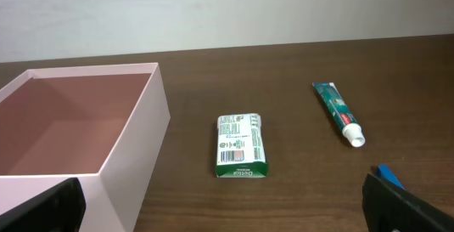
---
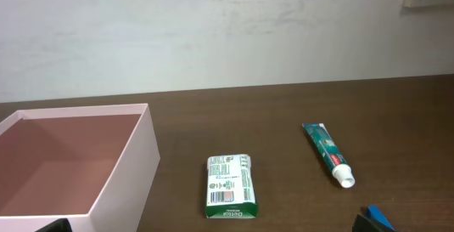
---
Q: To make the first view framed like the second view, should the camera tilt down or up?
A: up
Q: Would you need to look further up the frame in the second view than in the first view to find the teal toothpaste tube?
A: no
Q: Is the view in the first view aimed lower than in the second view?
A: yes
